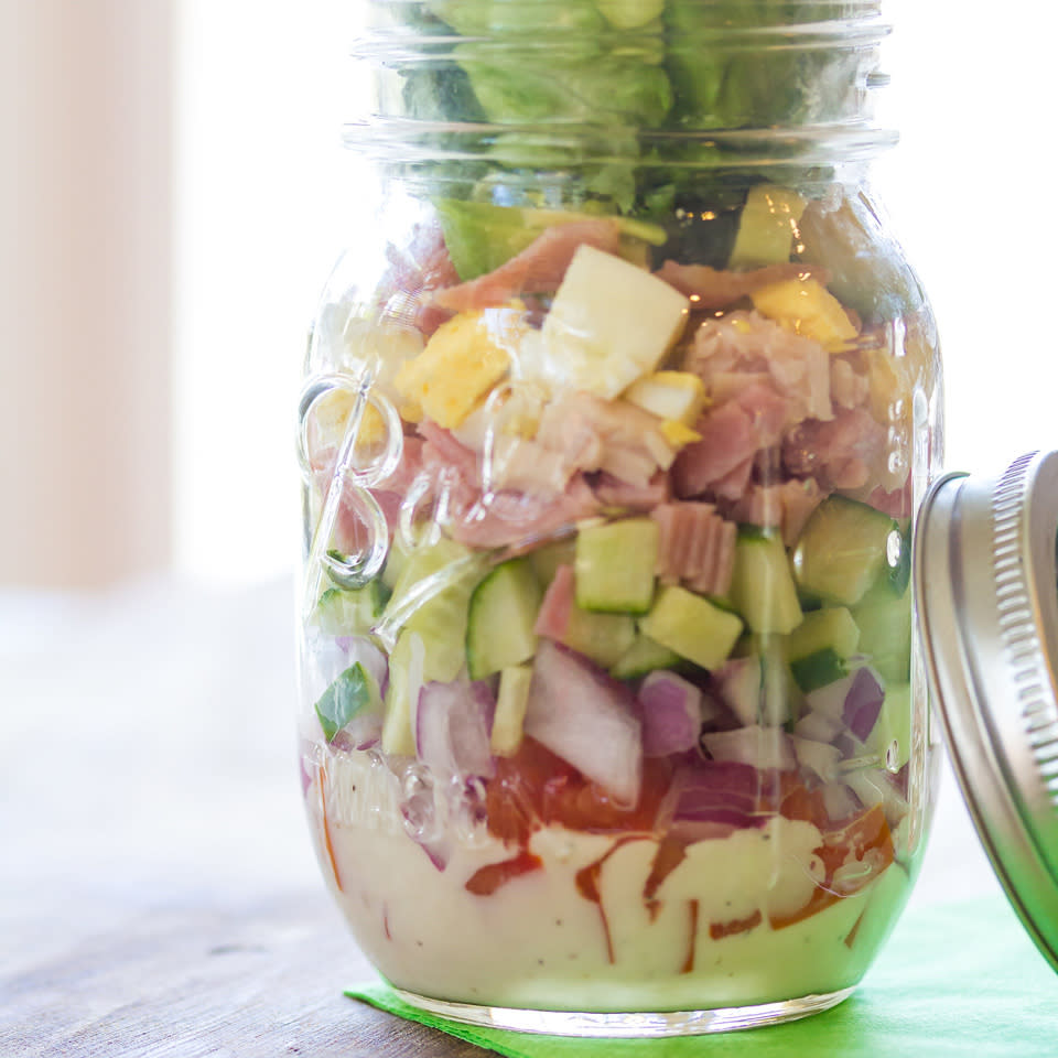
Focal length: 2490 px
**Please report the distance between the lens and the shredded ham slice at 531,266.**
~31.2 centimeters

**From where this photo was taken, how far away is the diced cucumber at 436,604?**
~31.5 centimeters

**Tell me the distance from the viewpoint to the surface at 661,99.**
~30.9 centimeters

**If I drew a straight line from the chopped red onion at 586,721 to the diced cucumber at 436,604, how long would it be?**
~2.5 centimeters

**Guess how far the surface at 351,413 is from the lens.**
~33.2 centimeters

**20 centimeters: is the chopped red onion at 586,721 farther than that from the camera?**
yes

**How far are the shredded ham slice at 531,266 and the green cucumber cube at 503,619 from each other?**
~4.4 centimeters

**Work out how far the green cucumber cube at 503,619 is from the camera's viewpoint.**
~30.8 centimeters

